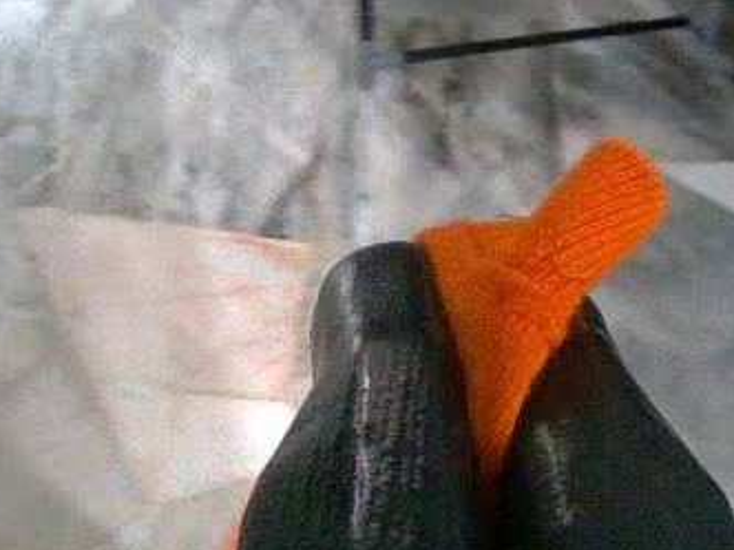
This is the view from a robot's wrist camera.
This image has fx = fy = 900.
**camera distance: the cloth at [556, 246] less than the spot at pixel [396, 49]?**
Yes

